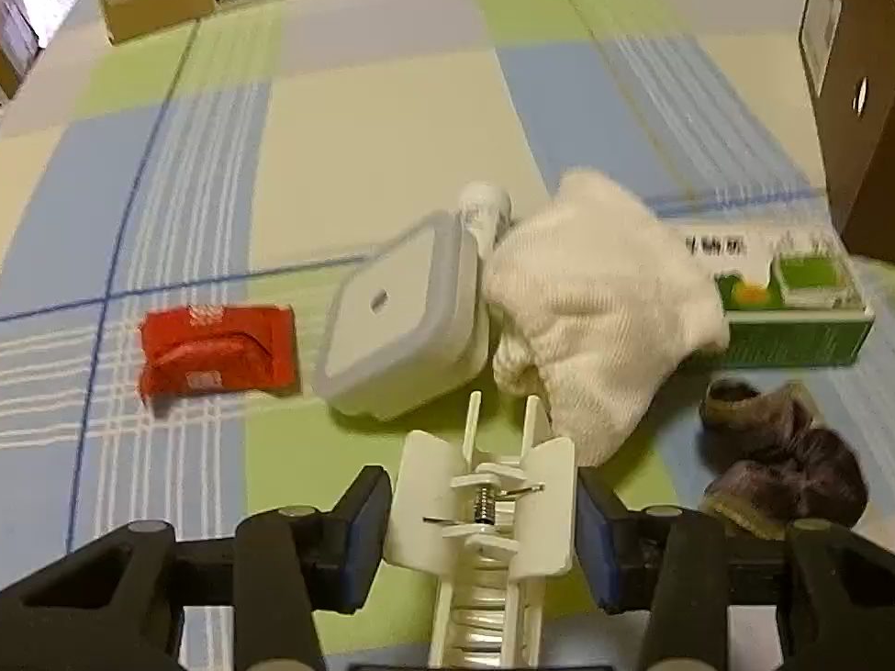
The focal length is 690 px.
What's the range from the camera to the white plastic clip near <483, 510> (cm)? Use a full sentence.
The z-distance from the camera to the white plastic clip near <483, 510> is 14.9 centimeters.
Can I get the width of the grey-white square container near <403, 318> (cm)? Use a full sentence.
From the image, the width of the grey-white square container near <403, 318> is estimated at 7.3 centimeters.
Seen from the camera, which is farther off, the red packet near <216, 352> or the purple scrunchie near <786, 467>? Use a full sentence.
For the red packet near <216, 352> versus the purple scrunchie near <786, 467>, the deeper object is the red packet.
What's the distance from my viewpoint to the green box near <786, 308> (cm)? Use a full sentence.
Measured from the camera, the green box near <786, 308> is 24.4 centimeters away.
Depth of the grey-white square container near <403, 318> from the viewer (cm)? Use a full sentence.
In this image, the depth of the grey-white square container near <403, 318> is roughly 22.2 centimeters.
